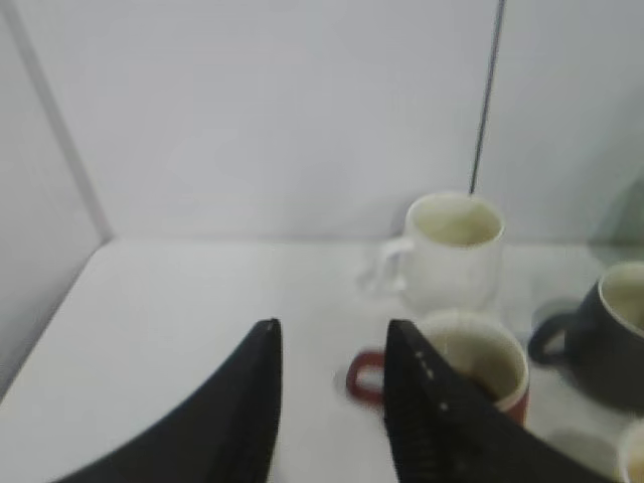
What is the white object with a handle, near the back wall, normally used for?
Holding drinks
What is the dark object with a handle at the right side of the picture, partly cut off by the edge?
It is a dark mug.
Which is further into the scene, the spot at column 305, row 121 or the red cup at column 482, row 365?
The spot at column 305, row 121
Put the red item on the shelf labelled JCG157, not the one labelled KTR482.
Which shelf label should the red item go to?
The red item should go to the shelf labelled JCG157.
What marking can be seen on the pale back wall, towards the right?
A thin dark line
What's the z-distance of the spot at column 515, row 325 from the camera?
436 mm
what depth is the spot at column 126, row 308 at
469 mm
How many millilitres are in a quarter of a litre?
250 millilitres
